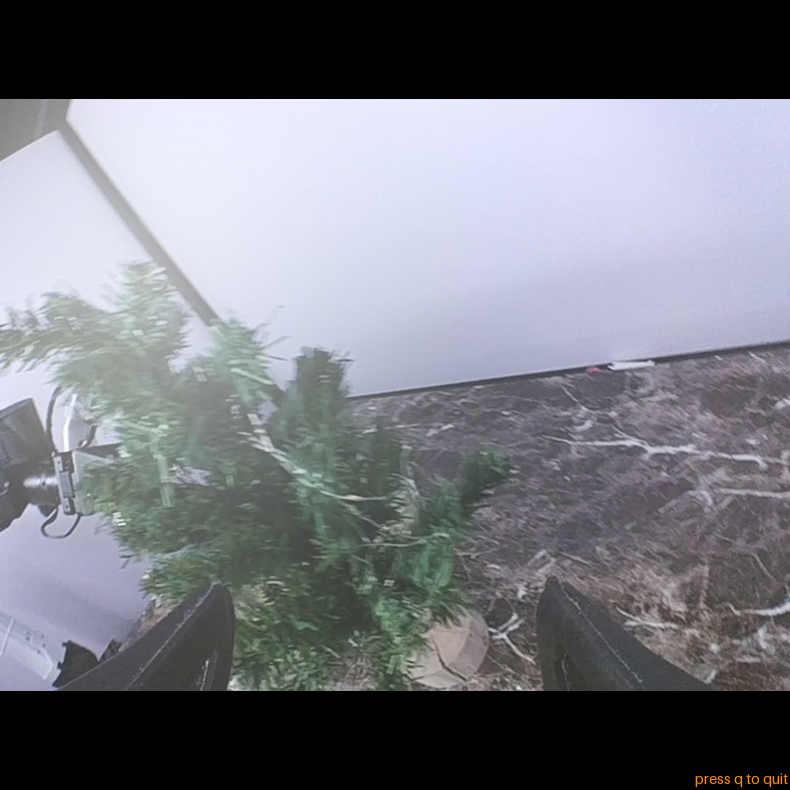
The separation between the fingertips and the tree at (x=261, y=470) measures 13 cm.
